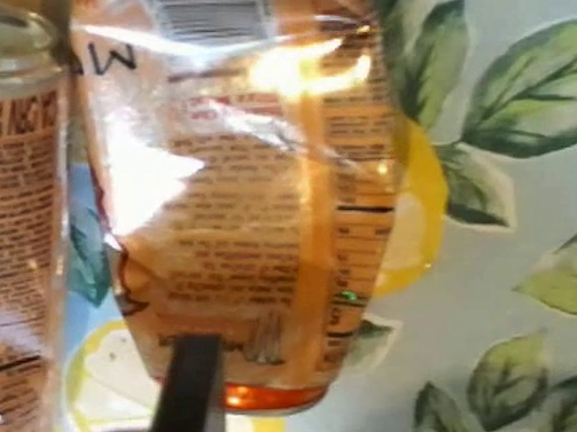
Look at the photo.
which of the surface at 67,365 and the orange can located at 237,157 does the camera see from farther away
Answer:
the surface at 67,365
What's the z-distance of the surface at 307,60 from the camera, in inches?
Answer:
about 9.3 inches
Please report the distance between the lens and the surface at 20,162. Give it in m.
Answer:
about 0.251 metres
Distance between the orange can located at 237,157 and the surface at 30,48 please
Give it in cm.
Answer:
about 5.9 centimetres
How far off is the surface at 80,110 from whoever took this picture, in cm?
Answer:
about 26.4 centimetres
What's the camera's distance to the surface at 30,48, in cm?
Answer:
about 25.1 centimetres
